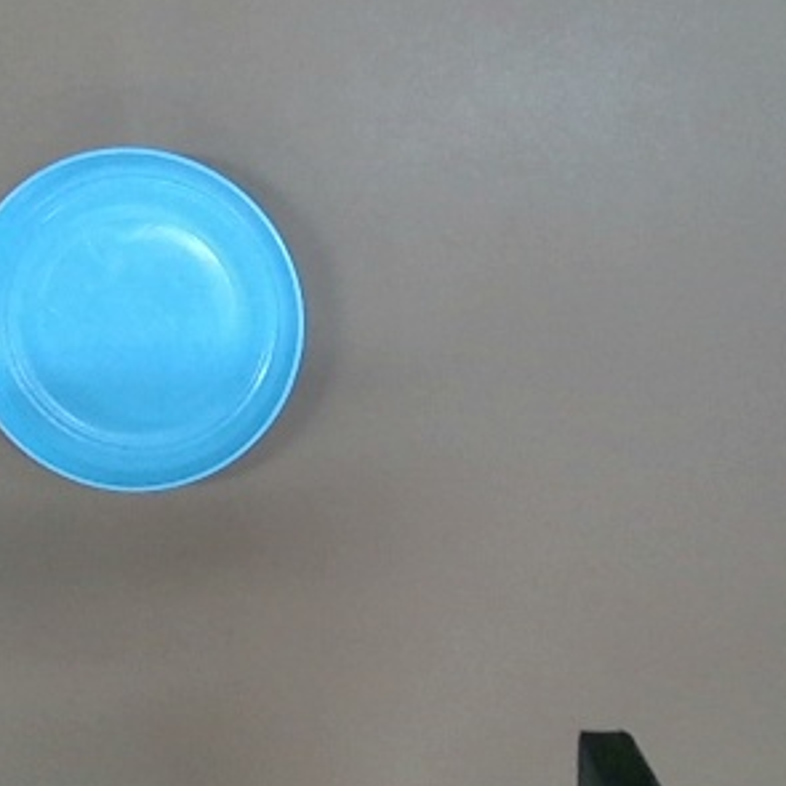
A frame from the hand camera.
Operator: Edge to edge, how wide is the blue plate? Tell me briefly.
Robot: Looks like 198mm.
